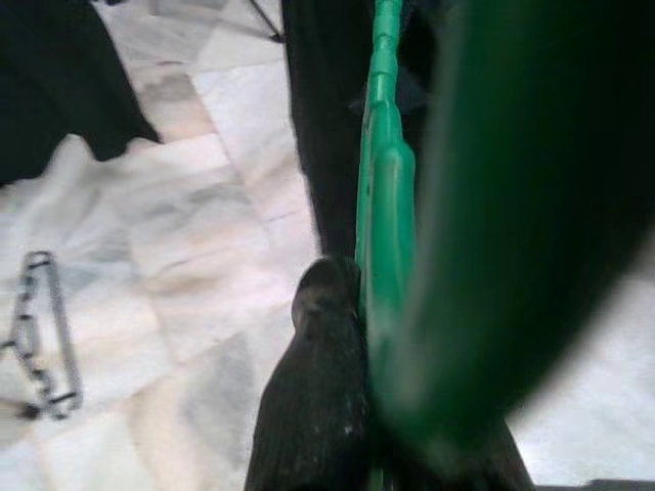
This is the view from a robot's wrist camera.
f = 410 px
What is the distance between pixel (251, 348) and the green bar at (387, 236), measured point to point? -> Just about 77.2 cm.
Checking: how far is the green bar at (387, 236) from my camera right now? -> Depth: 8.1 cm.
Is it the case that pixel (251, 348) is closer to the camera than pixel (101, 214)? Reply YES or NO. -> YES.
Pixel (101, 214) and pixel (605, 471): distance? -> Best guess: 111.7 cm.
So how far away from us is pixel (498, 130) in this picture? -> It's about 8.3 cm away.
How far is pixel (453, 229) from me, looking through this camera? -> Pixel (453, 229) sits about 8.4 cm away.
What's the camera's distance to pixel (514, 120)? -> Depth: 8.1 cm.
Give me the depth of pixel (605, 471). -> The depth is 69.3 cm.
